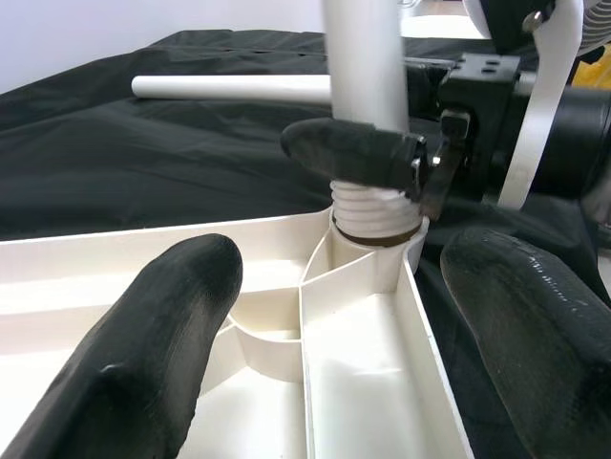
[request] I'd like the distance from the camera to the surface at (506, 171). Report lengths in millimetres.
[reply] 155 millimetres
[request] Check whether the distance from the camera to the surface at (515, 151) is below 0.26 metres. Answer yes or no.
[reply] Yes
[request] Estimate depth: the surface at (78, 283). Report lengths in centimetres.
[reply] 21.9 centimetres
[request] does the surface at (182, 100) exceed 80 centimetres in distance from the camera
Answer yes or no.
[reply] No
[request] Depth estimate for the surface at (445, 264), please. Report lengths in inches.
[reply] 3.9 inches
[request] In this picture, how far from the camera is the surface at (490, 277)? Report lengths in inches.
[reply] 3.1 inches
